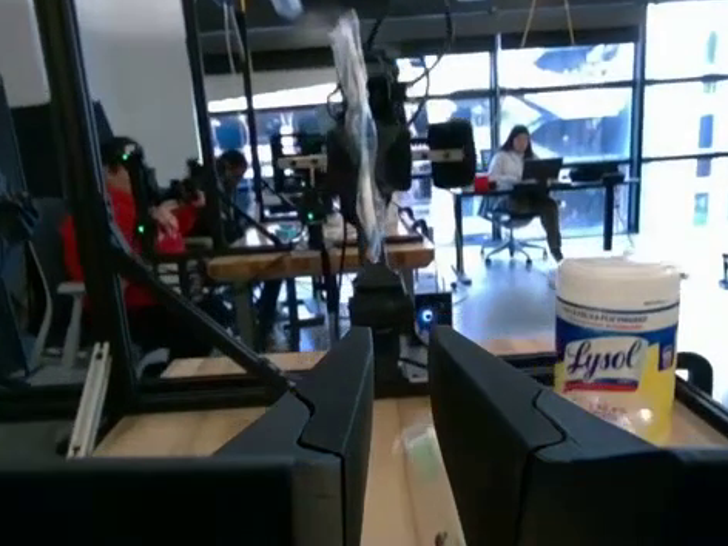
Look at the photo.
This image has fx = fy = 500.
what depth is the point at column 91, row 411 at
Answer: 0.62 meters
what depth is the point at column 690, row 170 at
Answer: 4.22 meters
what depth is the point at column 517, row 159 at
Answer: 3.67 meters
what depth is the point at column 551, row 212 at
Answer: 3.79 meters
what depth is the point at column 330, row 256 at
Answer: 1.62 meters
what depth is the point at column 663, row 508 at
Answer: 0.04 meters
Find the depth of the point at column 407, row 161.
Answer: 0.41 meters
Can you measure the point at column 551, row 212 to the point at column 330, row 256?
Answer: 2.68 meters
